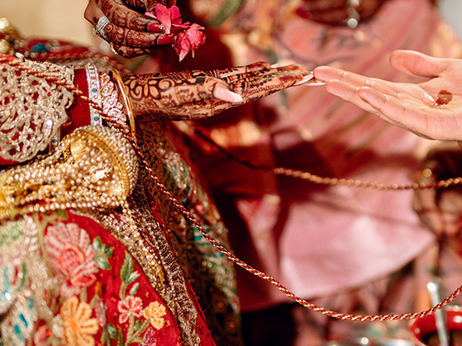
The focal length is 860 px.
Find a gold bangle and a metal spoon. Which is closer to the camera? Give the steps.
Gold bangle: pixel (124, 99), depth ≈ 76.9 cm
Metal spoon: pixel (439, 315), depth ≈ 89.7 cm
Depths: 76.9 < 89.7
Closer to the camera: gold bangle
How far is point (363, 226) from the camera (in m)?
1.12
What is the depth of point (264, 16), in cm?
115.8
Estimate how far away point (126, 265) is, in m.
0.74
